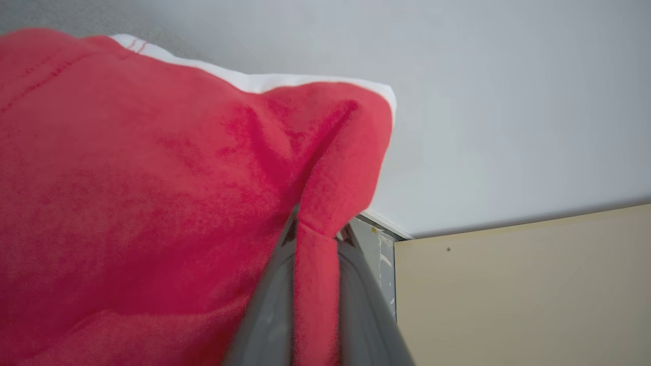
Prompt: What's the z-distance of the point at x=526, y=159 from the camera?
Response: Maybe 46.6 centimetres.

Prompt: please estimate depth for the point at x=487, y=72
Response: The camera is 33.6 centimetres from the point at x=487, y=72.

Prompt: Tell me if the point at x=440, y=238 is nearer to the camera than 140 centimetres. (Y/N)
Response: Y

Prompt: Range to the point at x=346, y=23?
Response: It's roughly 30.0 centimetres from the lens.

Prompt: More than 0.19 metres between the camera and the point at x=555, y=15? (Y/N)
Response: Y

